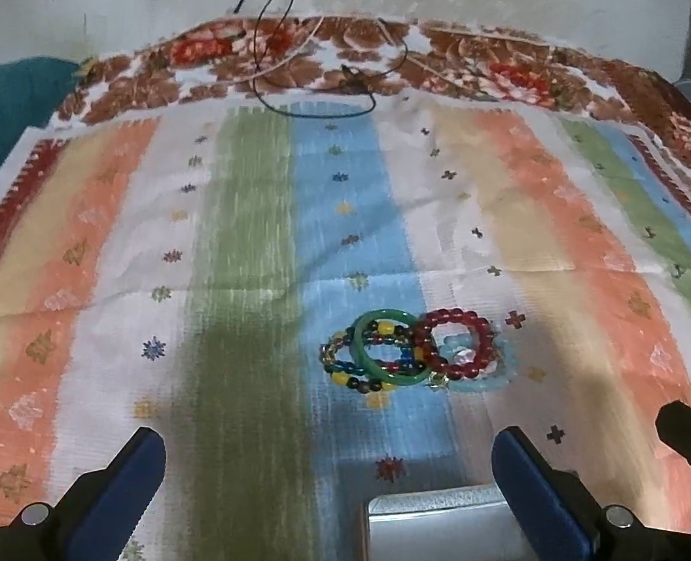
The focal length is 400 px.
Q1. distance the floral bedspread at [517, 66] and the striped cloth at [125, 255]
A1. ~33.8 inches.

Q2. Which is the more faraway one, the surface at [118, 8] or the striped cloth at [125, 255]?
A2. The surface at [118, 8].

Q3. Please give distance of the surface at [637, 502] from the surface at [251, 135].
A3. ~25.1 inches.

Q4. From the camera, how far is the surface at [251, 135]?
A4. ~21.8 inches.

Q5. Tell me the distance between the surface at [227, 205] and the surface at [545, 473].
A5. ~17.0 inches.

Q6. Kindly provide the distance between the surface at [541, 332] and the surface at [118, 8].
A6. ~41.2 inches.

